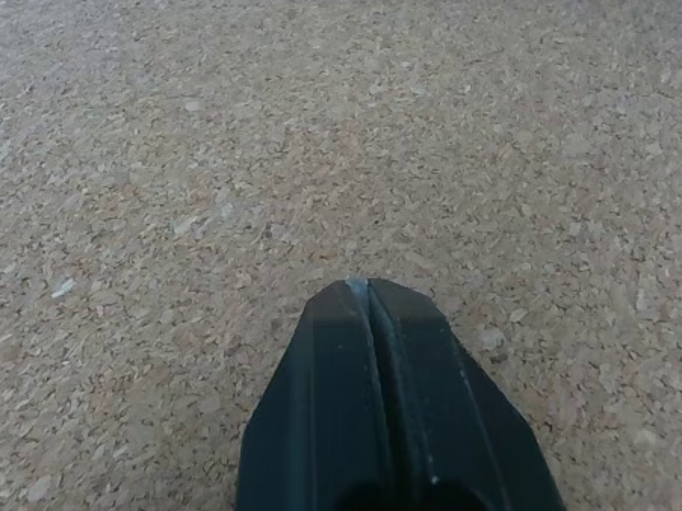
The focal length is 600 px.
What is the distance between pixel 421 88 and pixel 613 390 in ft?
0.26

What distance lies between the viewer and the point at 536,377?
0.10m

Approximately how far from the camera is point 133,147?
0.425ft

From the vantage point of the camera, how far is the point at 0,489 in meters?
0.09

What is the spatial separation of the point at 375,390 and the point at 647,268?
0.07 meters

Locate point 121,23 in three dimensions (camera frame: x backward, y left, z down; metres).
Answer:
(-0.158, 0.059, -0.063)

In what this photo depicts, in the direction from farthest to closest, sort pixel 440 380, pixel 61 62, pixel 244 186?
pixel 61 62 → pixel 244 186 → pixel 440 380

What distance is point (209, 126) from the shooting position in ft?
0.44

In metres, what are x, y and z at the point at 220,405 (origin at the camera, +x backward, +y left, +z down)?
(-0.095, 0.019, 0.024)

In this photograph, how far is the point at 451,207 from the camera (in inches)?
4.71

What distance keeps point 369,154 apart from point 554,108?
1.76 inches

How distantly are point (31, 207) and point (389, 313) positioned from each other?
80 millimetres

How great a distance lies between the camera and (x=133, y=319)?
0.10 m

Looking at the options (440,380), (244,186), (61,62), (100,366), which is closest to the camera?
(440,380)

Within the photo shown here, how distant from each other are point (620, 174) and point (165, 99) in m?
0.10

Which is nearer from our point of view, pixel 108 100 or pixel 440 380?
pixel 440 380

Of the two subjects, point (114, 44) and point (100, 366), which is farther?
point (114, 44)

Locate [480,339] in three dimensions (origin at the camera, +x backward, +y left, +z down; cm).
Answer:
(-10.3, -2.3, 1.4)

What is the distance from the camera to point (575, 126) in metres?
0.13

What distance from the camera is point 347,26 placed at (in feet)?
0.51

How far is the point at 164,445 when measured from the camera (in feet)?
0.30

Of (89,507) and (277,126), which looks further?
(277,126)

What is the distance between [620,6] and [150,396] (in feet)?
0.50
